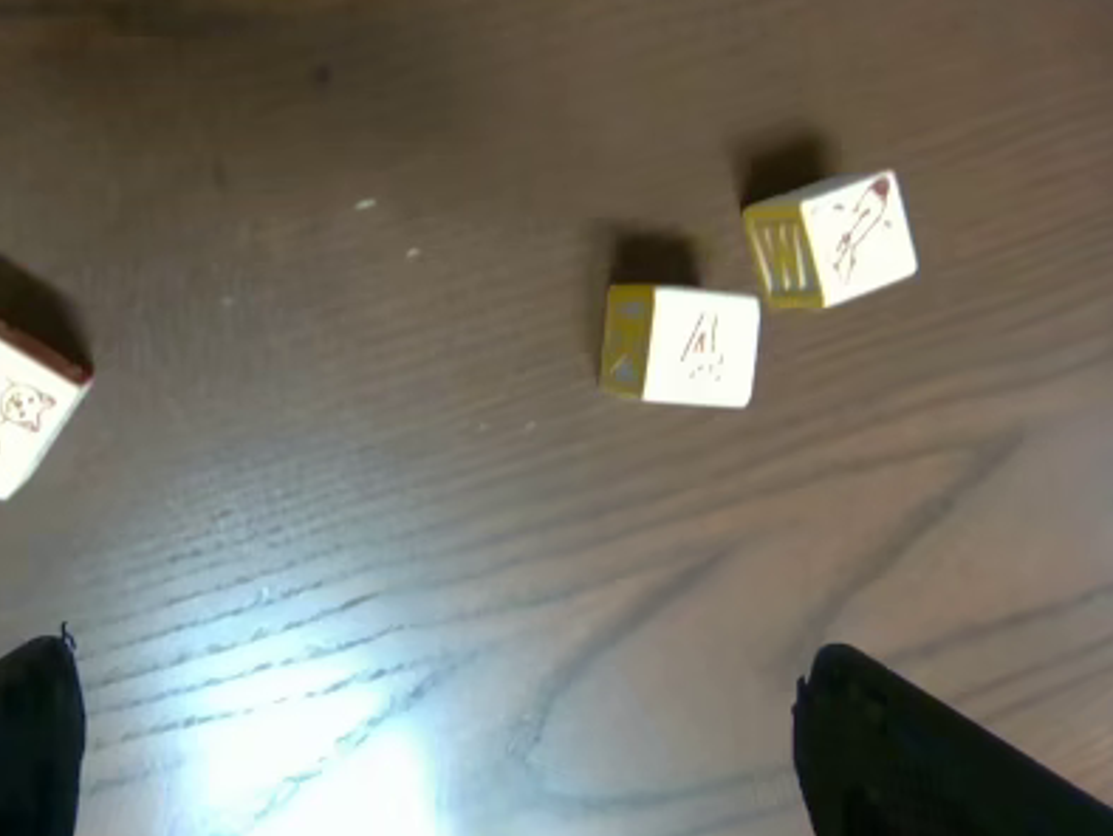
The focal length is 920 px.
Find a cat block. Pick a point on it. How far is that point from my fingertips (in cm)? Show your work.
Where the fingertips would meet: pixel (432, 690), depth: about 9.5 cm
Cat block: pixel (826, 233), depth: about 24.2 cm
Ahead = object depth - fingertip depth = 24.2 - 9.5 = 14.7 cm
Right of the fingertips: about 10.2 cm
Down from the fingertips: about -6.9 cm
Straight-line distance = sqrt(ahead^2 + right^2 + down^2) = sqrt(14.7^2 + 10.2^2 + (-6.9)^2) = 19.2 cm
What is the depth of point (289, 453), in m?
0.24
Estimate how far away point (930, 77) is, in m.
0.28
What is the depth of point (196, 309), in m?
0.23
